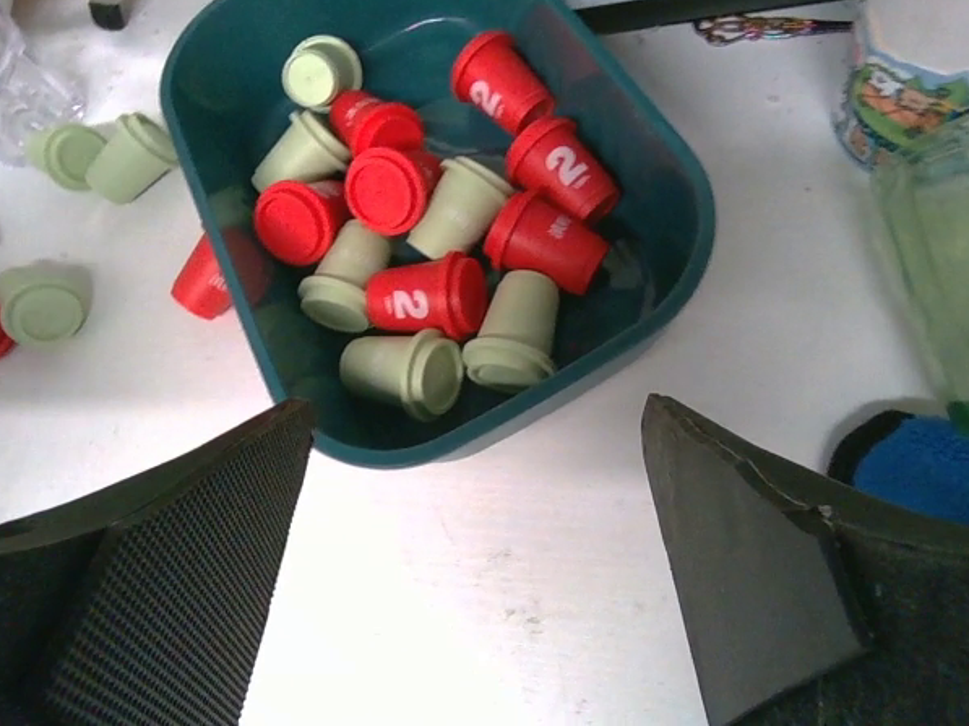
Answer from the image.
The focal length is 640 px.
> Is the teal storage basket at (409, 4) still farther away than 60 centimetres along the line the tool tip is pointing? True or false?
False.
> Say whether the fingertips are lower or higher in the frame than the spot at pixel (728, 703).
Higher.
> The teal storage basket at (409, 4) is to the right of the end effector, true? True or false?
False.
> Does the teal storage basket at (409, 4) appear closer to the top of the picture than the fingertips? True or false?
True.
